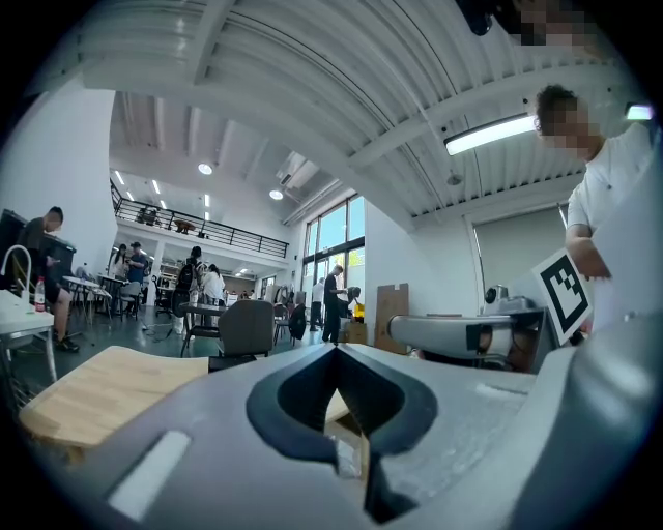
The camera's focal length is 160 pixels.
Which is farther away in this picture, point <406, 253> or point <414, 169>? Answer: point <406, 253>
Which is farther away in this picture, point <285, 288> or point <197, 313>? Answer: point <285, 288>
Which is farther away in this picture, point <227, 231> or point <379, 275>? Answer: point <227, 231>
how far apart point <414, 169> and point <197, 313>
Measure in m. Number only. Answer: 3.19
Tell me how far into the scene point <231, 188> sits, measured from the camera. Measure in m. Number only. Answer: 5.65
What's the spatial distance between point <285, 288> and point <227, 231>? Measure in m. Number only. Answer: 3.36
